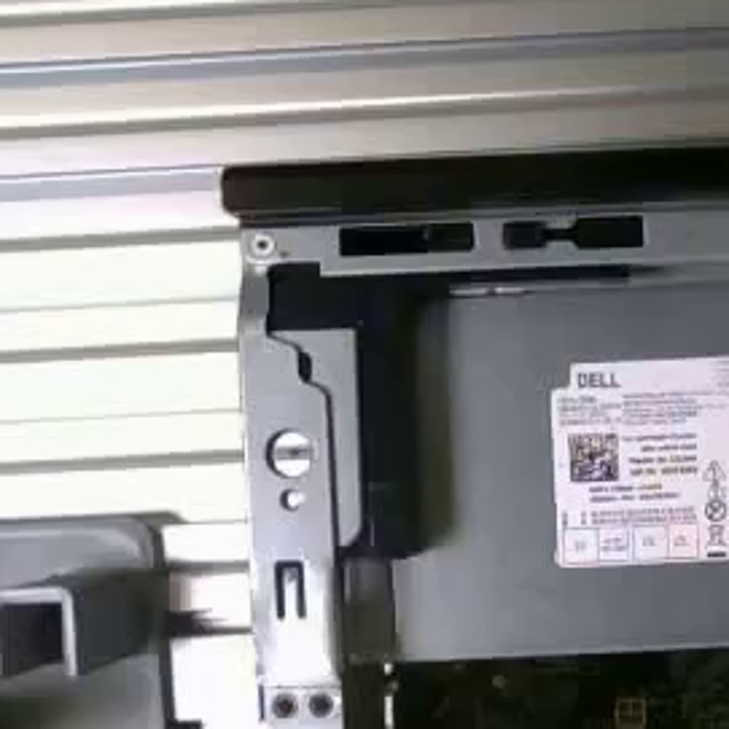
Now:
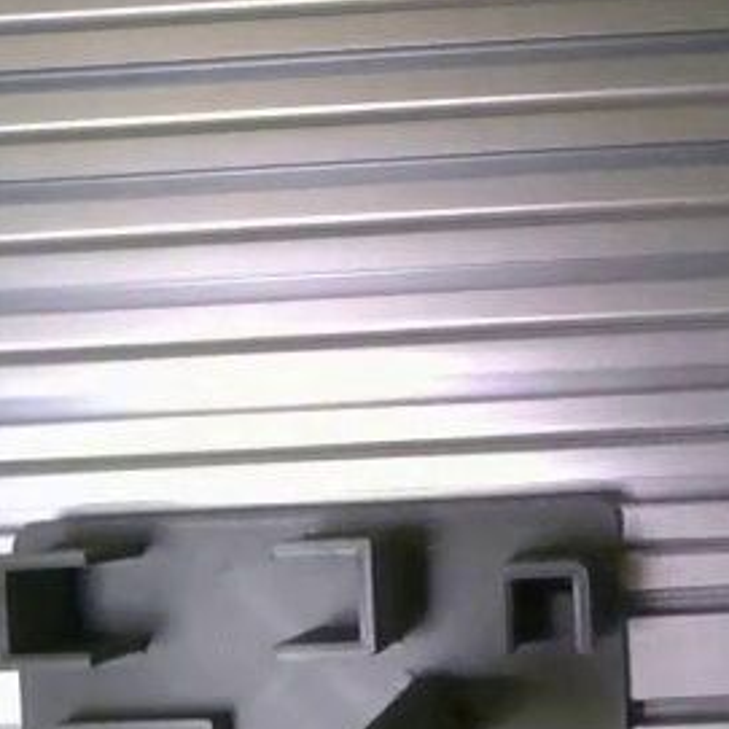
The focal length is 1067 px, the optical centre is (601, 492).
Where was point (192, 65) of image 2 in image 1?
out of view
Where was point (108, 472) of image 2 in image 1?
out of view
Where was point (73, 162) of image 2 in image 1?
out of view
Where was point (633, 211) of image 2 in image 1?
[165, 234]
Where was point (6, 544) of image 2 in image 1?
out of view
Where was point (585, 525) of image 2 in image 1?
[117, 548]
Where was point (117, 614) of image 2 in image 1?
out of view
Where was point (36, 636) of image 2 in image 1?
out of view
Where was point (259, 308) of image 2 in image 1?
out of view
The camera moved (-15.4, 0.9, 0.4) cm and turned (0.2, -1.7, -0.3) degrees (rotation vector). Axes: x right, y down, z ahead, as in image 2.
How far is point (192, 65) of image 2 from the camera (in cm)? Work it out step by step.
Match in image 1: out of view, so can't triangulate
Depth by eye ≈ 37.9 cm
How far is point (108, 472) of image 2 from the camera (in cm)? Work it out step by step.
Match in image 1: out of view, so can't triangulate
Depth by eye ≈ 38.3 cm
